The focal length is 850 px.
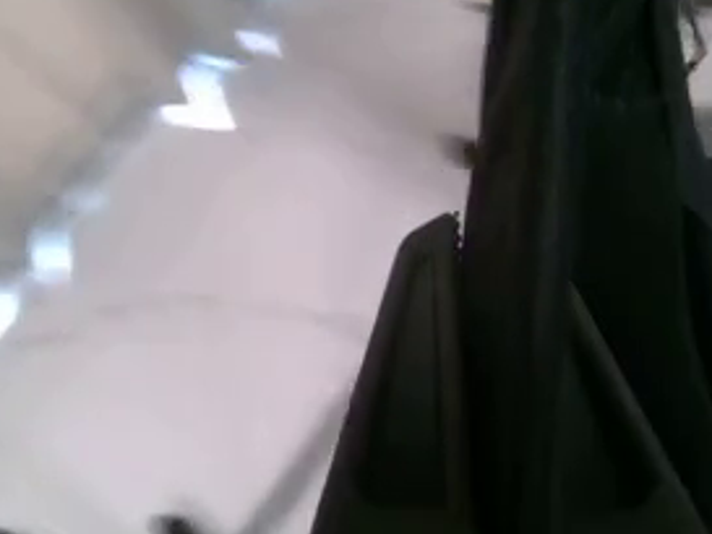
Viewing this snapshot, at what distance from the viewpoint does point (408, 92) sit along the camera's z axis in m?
1.454

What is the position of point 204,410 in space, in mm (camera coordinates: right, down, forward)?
(-230, 220, 1315)

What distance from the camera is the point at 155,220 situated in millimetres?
1501

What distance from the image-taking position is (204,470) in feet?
4.169

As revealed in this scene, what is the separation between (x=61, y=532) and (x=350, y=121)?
2.632 ft

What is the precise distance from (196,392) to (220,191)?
0.360 m

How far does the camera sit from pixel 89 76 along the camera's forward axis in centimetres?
147.7

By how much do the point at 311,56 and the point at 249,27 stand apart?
0.524 feet

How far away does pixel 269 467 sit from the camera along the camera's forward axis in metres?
1.239

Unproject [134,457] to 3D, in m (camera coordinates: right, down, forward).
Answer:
(-0.337, 0.292, 1.315)

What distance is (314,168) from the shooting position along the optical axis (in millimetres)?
1447

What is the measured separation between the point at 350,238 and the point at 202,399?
0.343m

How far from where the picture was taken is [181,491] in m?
1.266

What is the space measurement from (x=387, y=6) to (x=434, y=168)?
370 mm

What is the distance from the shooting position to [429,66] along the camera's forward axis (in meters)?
1.465

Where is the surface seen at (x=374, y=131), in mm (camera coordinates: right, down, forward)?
(33, -230, 1441)

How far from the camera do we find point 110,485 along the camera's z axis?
1305mm

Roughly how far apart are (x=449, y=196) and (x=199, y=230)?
1.428 ft
